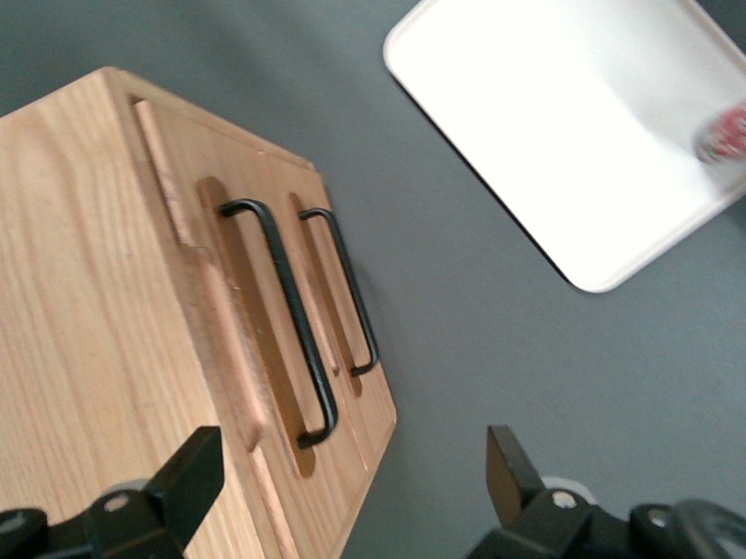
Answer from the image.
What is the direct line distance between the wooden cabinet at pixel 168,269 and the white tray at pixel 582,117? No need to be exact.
I'd say 18 inches.
